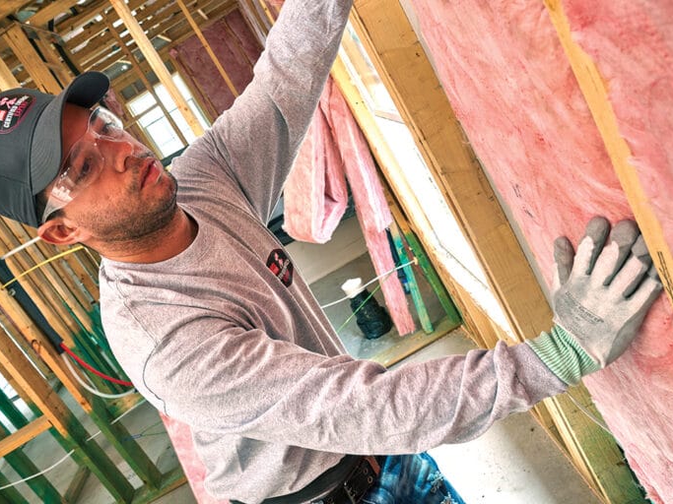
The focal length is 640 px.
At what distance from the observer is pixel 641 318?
918 mm

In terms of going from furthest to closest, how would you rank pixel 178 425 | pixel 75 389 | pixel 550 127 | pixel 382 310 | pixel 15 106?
pixel 382 310, pixel 75 389, pixel 178 425, pixel 15 106, pixel 550 127

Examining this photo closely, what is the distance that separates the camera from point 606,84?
26.0 inches

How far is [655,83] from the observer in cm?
64

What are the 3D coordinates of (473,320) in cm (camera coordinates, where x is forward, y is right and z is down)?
(358, 76, 38)

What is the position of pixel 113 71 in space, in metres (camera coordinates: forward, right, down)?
(12.01, -4.21, -3.42)

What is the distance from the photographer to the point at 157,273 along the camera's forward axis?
1.49 meters

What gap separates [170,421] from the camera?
3.23 m

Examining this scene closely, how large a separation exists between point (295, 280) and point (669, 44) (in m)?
1.35

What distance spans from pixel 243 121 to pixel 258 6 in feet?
10.2

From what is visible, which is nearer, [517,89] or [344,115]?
[517,89]

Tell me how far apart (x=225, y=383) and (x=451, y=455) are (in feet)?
8.31

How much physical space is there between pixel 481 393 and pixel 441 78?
0.76 meters

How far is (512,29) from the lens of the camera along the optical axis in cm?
90

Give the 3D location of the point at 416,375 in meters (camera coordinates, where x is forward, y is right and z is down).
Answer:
(1.06, 0.13, 0.20)

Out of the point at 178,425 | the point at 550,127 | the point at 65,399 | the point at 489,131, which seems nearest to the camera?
the point at 550,127

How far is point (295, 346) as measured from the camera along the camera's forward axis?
4.11ft

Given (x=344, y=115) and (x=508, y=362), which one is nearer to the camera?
(x=508, y=362)

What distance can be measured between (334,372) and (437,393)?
200 mm

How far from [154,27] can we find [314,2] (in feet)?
25.6

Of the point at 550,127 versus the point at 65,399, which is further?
the point at 65,399

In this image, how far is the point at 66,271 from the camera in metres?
5.57

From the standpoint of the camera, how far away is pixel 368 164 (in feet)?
11.0
